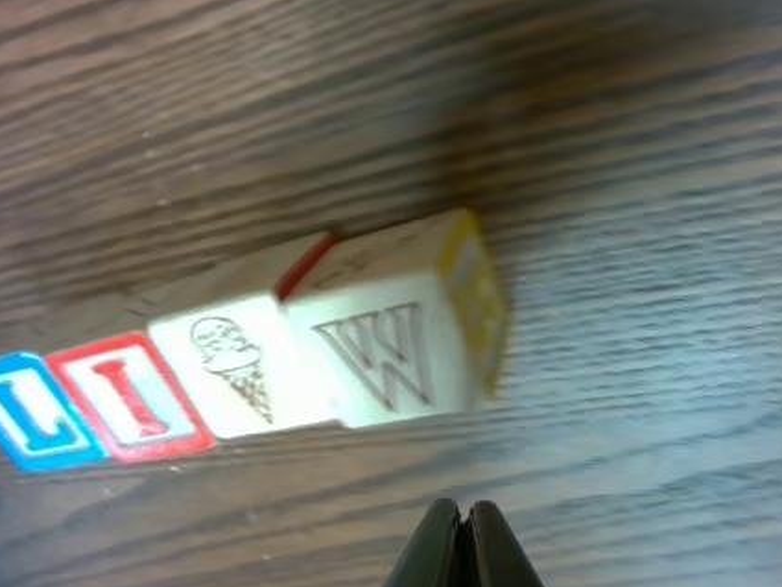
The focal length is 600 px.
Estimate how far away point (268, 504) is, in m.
0.178
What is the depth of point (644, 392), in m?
0.133
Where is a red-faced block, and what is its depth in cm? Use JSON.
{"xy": [111, 371], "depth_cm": 12.1}
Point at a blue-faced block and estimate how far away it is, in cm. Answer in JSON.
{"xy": [10, 390], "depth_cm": 13.0}
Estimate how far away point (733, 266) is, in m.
0.115
